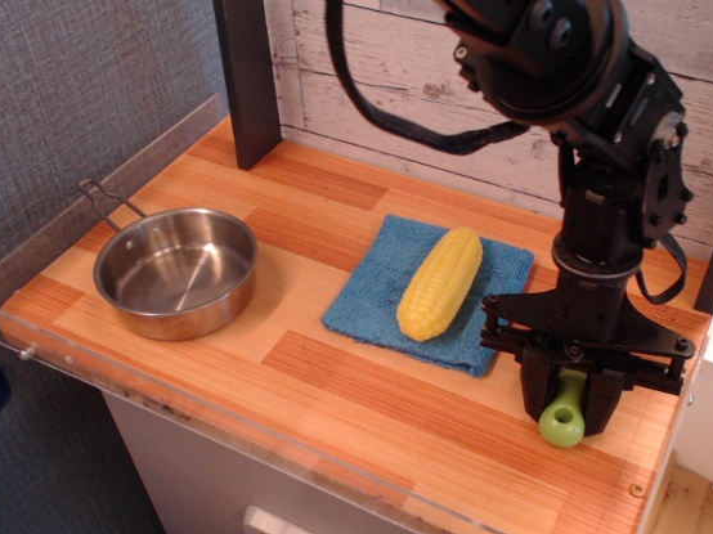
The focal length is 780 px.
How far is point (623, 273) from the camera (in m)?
0.340
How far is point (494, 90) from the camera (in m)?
0.256
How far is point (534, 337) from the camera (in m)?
0.393
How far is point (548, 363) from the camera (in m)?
0.393
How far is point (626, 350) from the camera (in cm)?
37.2
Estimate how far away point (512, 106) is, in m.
0.251
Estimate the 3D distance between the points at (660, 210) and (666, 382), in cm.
9.8
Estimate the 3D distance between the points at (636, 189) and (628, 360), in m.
0.093
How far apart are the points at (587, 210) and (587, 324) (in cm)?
6.2
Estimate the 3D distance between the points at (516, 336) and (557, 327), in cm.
3.1
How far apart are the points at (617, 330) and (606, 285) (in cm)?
4.5
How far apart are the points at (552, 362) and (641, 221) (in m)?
0.104
